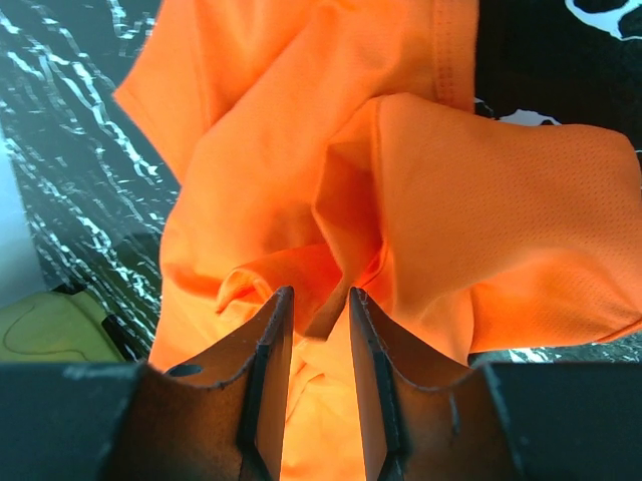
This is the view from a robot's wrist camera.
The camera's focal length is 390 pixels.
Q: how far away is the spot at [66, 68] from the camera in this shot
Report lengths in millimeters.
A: 332 millimetres
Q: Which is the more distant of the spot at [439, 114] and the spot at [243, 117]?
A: the spot at [243, 117]
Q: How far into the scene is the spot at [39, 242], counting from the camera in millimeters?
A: 671 millimetres
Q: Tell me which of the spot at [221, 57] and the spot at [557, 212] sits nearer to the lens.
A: the spot at [557, 212]
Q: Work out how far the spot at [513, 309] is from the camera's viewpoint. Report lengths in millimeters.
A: 174 millimetres
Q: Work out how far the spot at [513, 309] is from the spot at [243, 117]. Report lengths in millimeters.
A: 160 millimetres
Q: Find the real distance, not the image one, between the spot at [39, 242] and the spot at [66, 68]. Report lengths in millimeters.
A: 459 millimetres
